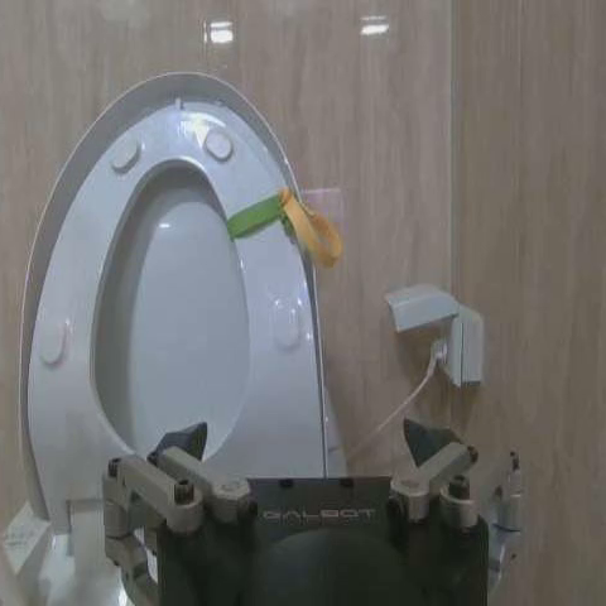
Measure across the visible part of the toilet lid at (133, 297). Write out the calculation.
True span ≈ 38.3 cm
Edges: (24, 308), (312, 281)
Span in the image = √((312 - 24)² + (308 - 281)²) = 289 px
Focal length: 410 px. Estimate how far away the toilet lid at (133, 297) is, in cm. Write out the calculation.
Depth = focal length × true span / span in the image = 410 × 38.3 / 289 = 54.3 cm
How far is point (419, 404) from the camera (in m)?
0.864
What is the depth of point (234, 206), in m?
0.543
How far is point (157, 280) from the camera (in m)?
0.594
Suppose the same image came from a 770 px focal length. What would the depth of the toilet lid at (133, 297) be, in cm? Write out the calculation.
Depth = focal length × true span / span in the image = 770 × 38.3 / 289 = 102.0 cm
